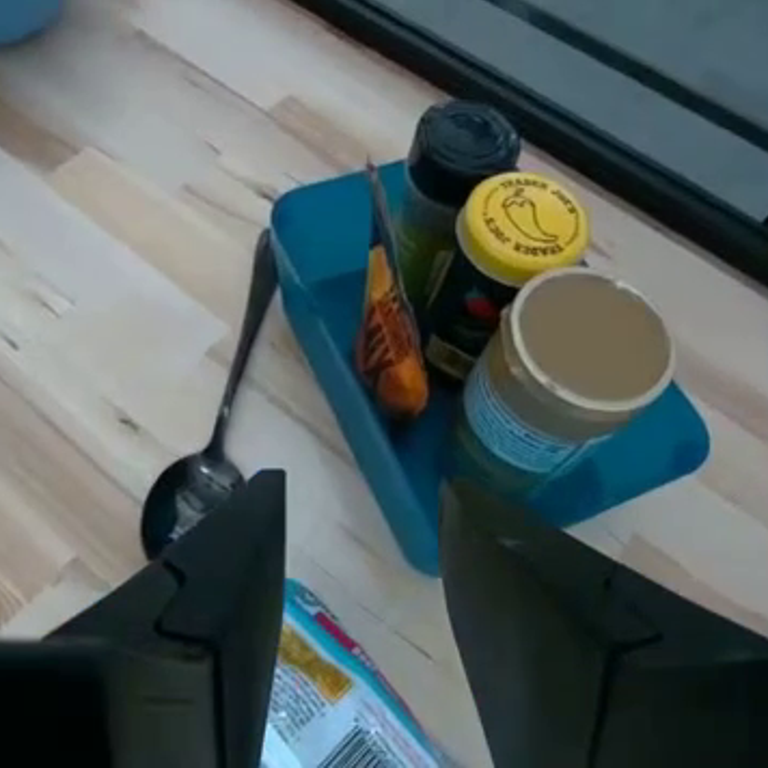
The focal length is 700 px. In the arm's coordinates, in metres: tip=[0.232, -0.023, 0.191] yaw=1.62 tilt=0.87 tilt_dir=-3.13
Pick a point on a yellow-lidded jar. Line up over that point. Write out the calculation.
Yellow-lidded jar: pixel (523, 218)
Going straight down, the gripper lands at: (307, 661)
Gap right in the image ~ 0.079 m
Gap up in the image ~ 0.149 m
Image right, in the arm's axes = (cos(yaw), sin(yaw)) = (cos(1.62), sin(1.62)) = (-0.049, 0.999)
Image up, in the arm's axes = (-sin(yaw), cos(yaw)) = (-0.999, -0.049)
Move = gap right * image right + gap up * image up = 0.079 * (-0.049, 0.999) + 0.149 * (-0.999, -0.049) = (-0.153, 0.072) m
New position = tip + move = (0.232, -0.023) + (-0.153, 0.072) = (0.079, 0.049) m
Length of the move = sqrt((-0.153)**2 + 0.072**2) = 0.169 m
Lined up before the move (within 0.02 m)? 0.169 >= 0.02, so no
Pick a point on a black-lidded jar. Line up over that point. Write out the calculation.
Black-lidded jar: pixel (464, 149)
Going straight down, the gripper lands at: (307, 661)
Gap right in the image ~ 0.062 m
Gap up in the image ~ 0.189 m
Image right, in the arm's axes = (cos(yaw), sin(yaw)) = (cos(1.62), sin(1.62)) = (-0.049, 0.999)
Image up, in the arm's axes = (-sin(yaw), cos(yaw)) = (-0.999, -0.049)
Move = gap right * image right + gap up * image up = 0.062 * (-0.049, 0.999) + 0.189 * (-0.999, -0.049) = (-0.192, 0.053) m
New position = tip + move = (0.232, -0.023) + (-0.192, 0.053) = (0.040, 0.030) m
Length of the move = sqrt((-0.192)**2 + 0.053**2) = 0.199 m
Lined up before the move (within 0.02 m)? 0.199 >= 0.02, so no
